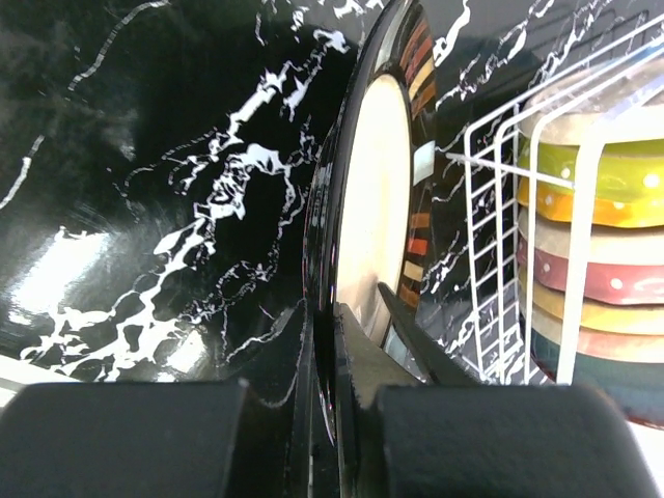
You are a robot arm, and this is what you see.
Looking at this photo, is the point at 525,313 farther from the camera than the point at 302,16?
1: Yes
2: No
Answer: 1
Depth of the point at 272,189 from the viewer?
1: 23 centimetres
2: 40 centimetres
Answer: 1
How far away does the point at 630,135 sit from the point where this was shot?
1: 11 centimetres
2: 6 centimetres
3: 21 centimetres
Answer: 3
How much is the distance from the point at 525,313 to the point at 629,229?
1: 9 centimetres
2: 14 centimetres
Answer: 2
Would you say the point at 44,222 sits under 8 centimetres away from the camera?
1: No
2: Yes
Answer: 1
